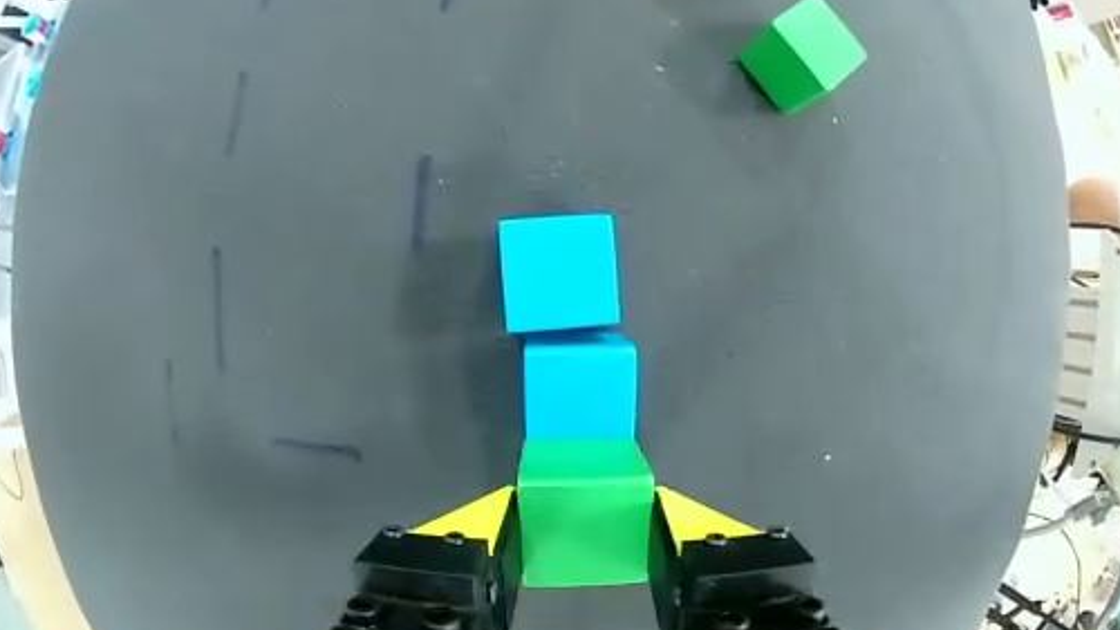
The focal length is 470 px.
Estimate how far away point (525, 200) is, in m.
0.149
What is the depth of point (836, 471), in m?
0.168
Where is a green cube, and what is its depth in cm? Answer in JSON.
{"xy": [803, 52], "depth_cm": 12.4}
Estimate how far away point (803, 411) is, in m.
0.164
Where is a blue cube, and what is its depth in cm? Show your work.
Location: (558, 258)
Edge pixels: (503, 277), (617, 268)
Apparent size = √((617 - 503)² + (277 - 268)²) = 114 px
True size ≈ 3.0 cm
Depth = focal length · true size / apparent size = 470 · 3.0 / 114 = 12.4 cm
